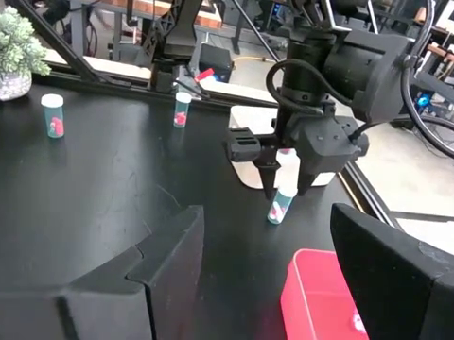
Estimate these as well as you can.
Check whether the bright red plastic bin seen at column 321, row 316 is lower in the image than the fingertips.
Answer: Yes.
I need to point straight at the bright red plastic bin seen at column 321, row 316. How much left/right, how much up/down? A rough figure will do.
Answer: Move 7cm right and 22cm down to align with the bright red plastic bin seen at column 321, row 316.
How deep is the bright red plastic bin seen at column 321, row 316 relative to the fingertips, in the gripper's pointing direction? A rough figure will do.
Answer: 16cm in the pointing direction.
